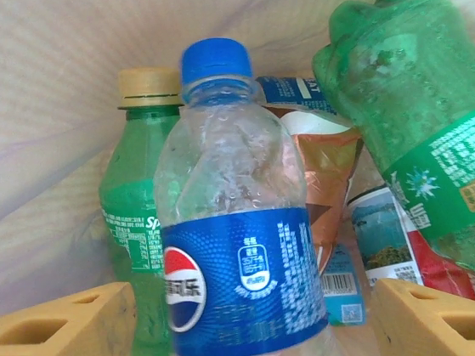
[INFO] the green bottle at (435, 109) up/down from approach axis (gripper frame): 4 cm up
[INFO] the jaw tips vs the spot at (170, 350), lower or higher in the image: higher
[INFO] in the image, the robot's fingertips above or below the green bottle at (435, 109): below
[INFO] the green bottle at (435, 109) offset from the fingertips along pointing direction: 5 cm
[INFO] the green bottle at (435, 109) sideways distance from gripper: 6 cm right
